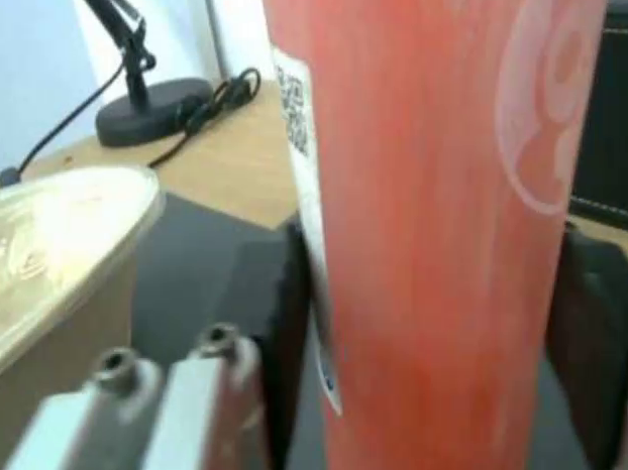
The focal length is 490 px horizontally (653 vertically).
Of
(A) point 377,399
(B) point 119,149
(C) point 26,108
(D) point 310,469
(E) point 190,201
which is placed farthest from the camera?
(C) point 26,108

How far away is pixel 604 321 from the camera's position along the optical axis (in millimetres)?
85

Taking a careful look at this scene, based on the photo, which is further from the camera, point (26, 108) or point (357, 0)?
point (26, 108)

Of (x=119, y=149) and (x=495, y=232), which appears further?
(x=119, y=149)

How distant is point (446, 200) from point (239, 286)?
4.3cm

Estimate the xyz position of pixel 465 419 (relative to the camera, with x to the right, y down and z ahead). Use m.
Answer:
(0.031, 0.028, 0.097)

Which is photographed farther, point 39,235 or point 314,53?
point 39,235

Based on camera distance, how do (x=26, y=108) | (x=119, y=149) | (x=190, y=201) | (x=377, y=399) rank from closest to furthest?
1. (x=377, y=399)
2. (x=190, y=201)
3. (x=119, y=149)
4. (x=26, y=108)

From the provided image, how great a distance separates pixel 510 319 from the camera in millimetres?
90

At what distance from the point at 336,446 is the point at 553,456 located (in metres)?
0.099

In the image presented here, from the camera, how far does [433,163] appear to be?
0.077 meters

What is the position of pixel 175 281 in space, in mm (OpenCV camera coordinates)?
(-89, 23, 334)

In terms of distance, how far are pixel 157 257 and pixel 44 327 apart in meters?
0.191

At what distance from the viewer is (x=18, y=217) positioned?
29.9 cm

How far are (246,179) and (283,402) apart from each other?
1.205 ft

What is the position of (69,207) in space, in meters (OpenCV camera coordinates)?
(-0.139, -0.012, 0.303)

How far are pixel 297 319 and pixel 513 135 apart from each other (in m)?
0.051

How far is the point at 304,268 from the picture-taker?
111 mm

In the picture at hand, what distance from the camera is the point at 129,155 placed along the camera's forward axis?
59.3 cm

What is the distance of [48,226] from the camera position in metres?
0.300

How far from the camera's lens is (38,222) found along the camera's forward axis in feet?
0.984

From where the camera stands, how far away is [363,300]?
9.2 cm

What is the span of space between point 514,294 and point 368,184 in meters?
0.032
